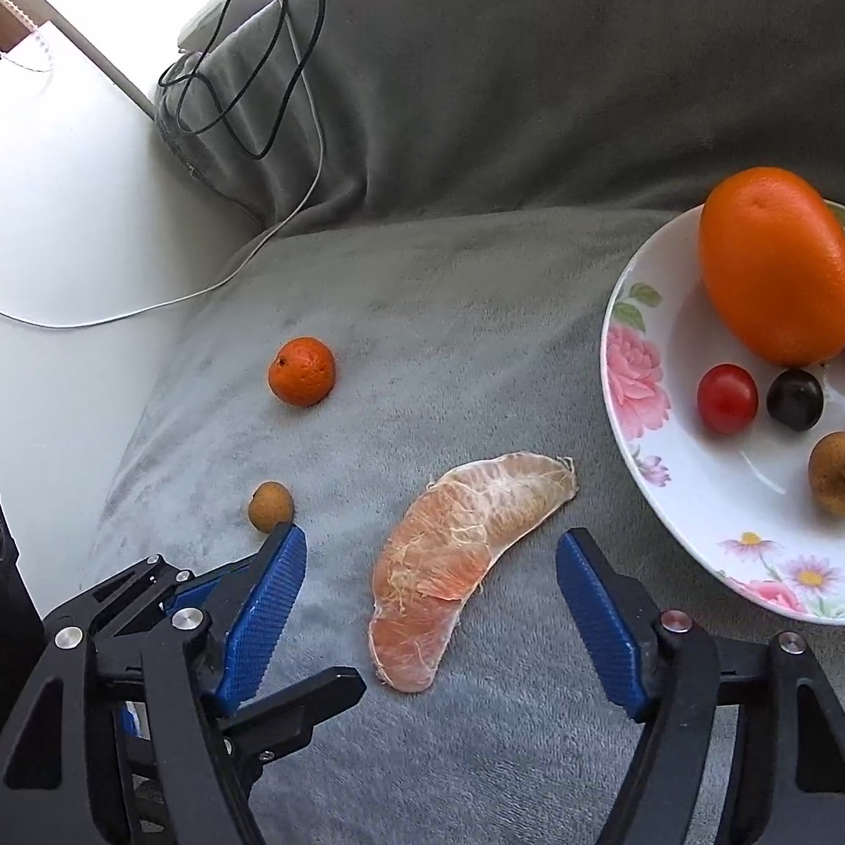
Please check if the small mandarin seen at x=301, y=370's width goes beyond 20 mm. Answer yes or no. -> yes
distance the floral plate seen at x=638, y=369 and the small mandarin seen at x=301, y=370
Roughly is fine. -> 174 mm
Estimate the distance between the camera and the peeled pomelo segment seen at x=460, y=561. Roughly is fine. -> 154 mm
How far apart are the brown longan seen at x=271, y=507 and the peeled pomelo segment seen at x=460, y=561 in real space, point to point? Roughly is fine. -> 112 mm
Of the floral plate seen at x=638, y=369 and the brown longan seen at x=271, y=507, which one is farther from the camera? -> the brown longan
